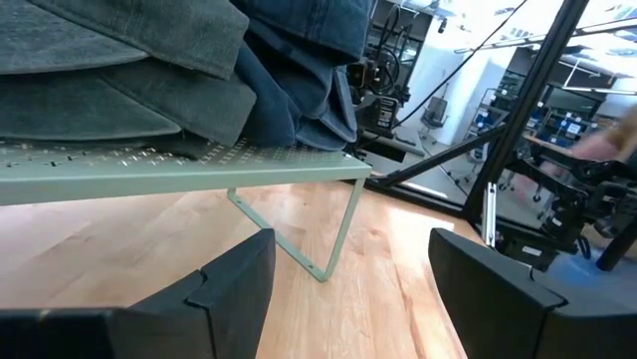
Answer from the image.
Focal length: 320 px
Q1. For the next grasp on the grey fabric near 189,31, shift left or shift right?
A1. Left

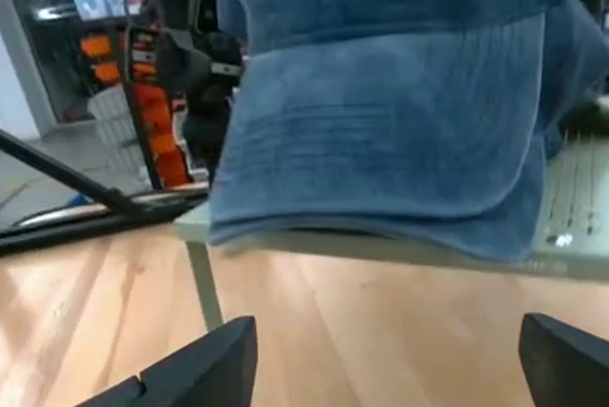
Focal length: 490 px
Q2. For the next grasp on the hat, shift left or shift right?
A2. Right

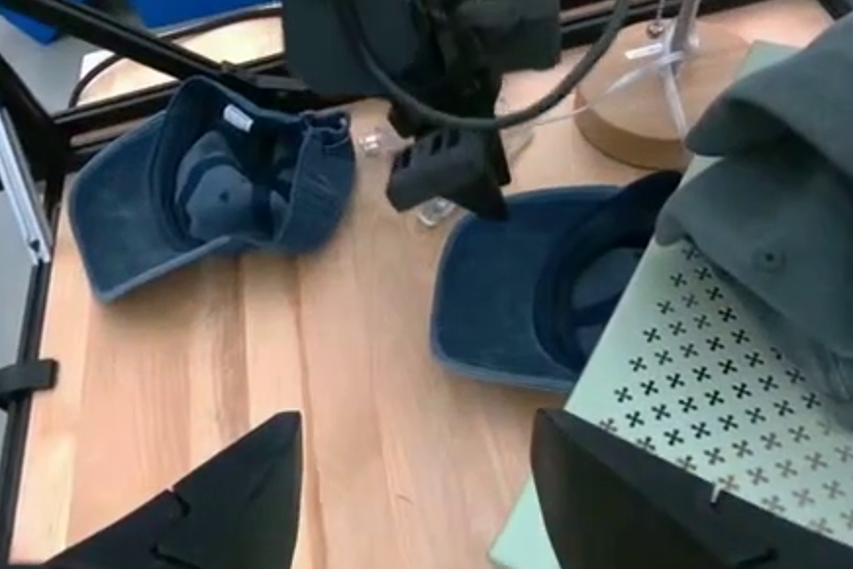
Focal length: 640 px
Q3. For the next grasp on the grey fabric near 828,212, shift left or shift right?
A3. Right

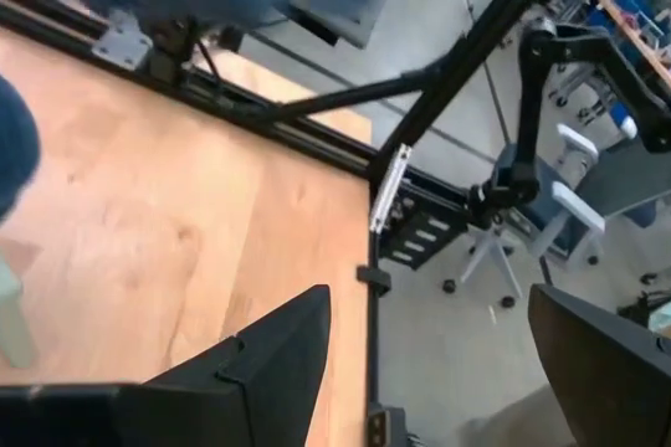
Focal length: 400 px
Q4. For the next grasp on the blue hat near 13,128, shift left or shift right?
A4. Left

